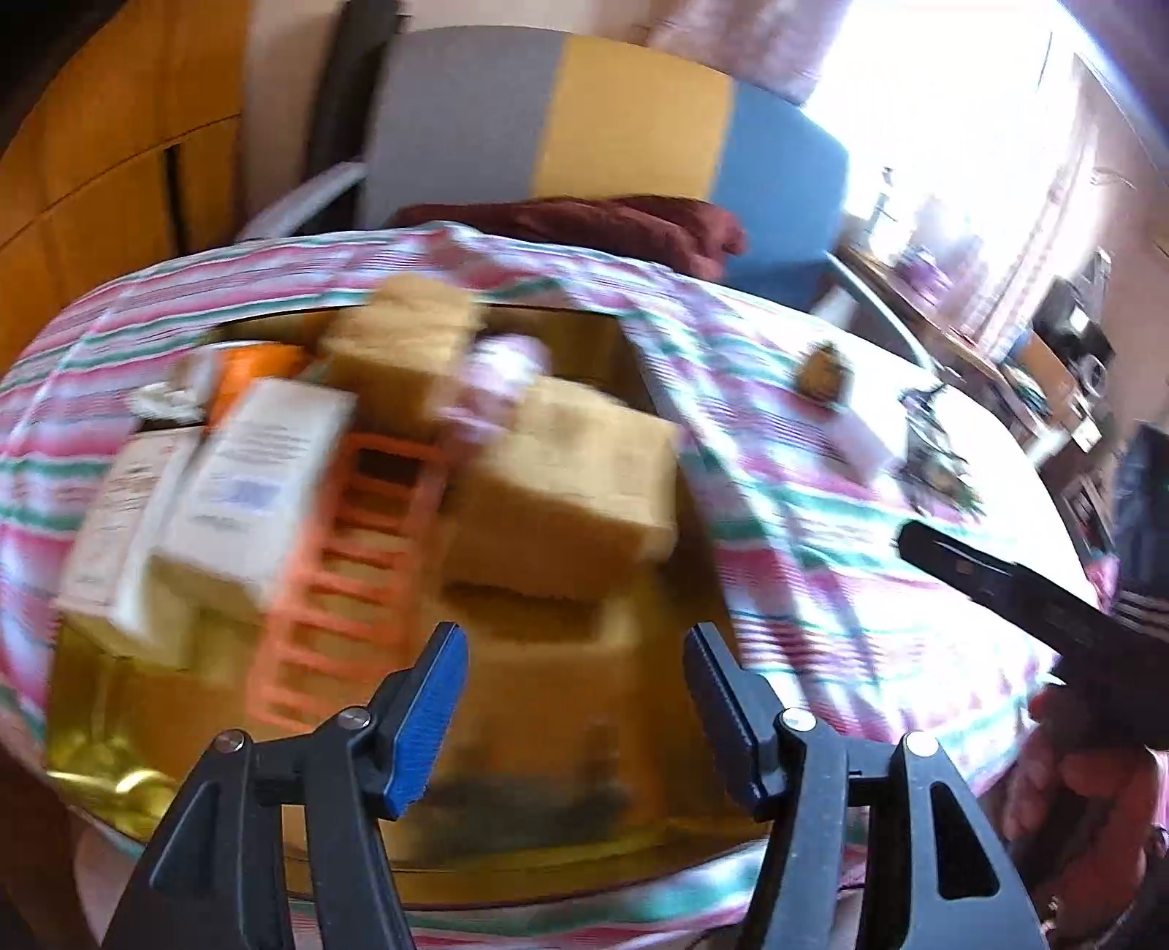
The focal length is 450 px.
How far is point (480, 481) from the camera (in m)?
0.14
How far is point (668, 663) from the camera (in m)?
0.19
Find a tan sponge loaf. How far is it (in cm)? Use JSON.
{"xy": [570, 499], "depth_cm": 14.5}
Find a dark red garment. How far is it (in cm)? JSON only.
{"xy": [671, 229], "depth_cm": 56.0}
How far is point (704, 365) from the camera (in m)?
0.33
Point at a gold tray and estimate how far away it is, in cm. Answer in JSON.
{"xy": [574, 773], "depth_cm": 15.2}
